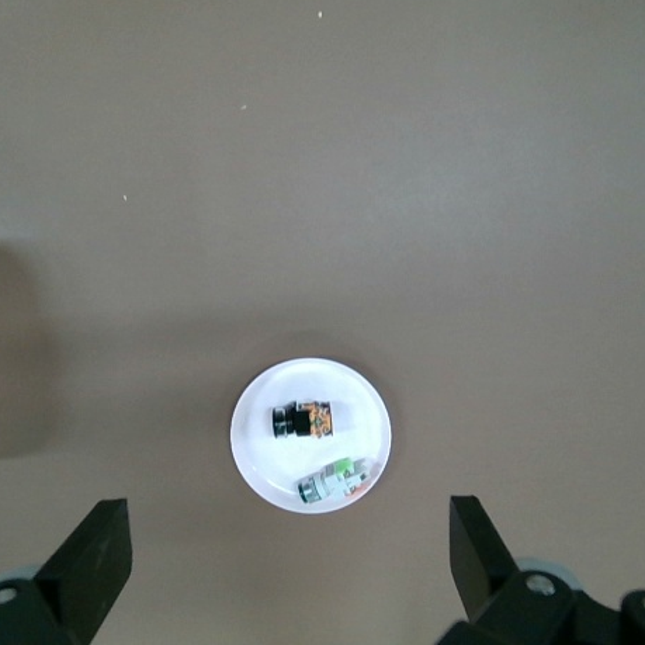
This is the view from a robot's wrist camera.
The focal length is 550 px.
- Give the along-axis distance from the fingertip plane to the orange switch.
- Roughly 434 millimeters.
